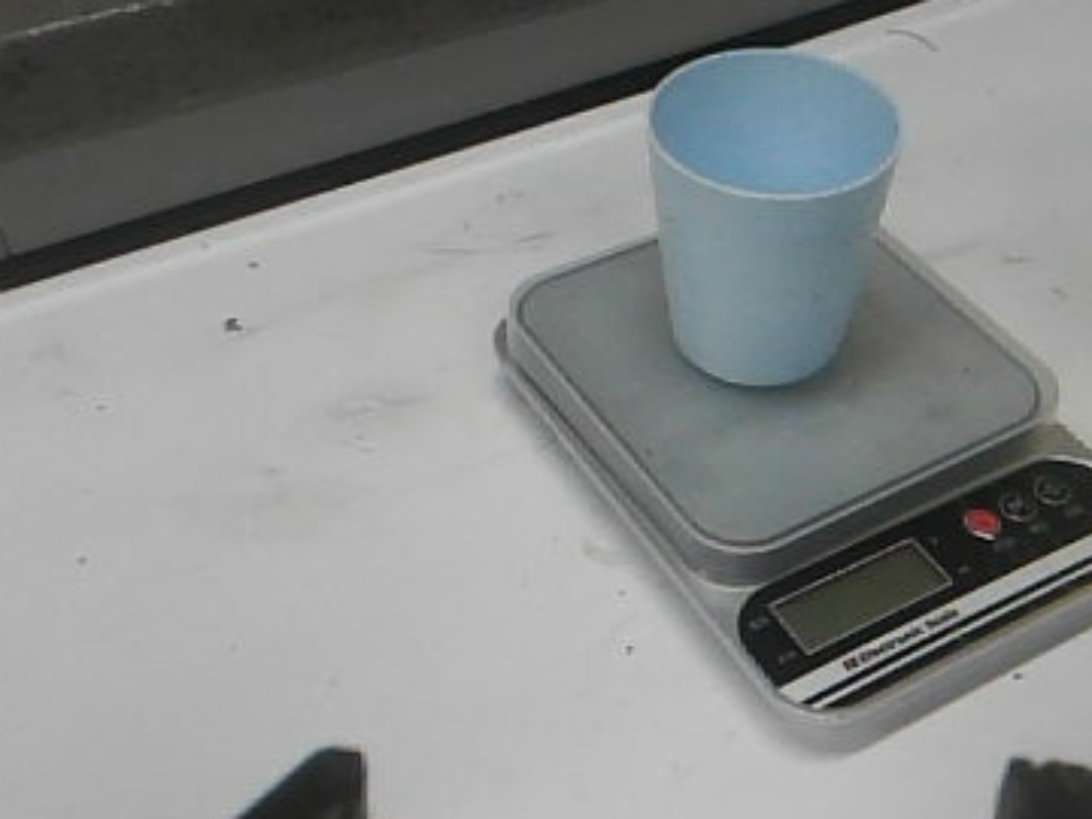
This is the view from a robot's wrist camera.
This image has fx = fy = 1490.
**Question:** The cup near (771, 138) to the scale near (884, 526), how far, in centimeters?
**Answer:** 12.5 cm

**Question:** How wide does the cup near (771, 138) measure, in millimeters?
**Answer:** 63 mm

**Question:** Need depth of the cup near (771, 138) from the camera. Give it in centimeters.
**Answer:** 46.4 cm

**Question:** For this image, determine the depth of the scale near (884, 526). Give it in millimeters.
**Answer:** 459 mm

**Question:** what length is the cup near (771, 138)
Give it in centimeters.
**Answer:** 10.1 cm

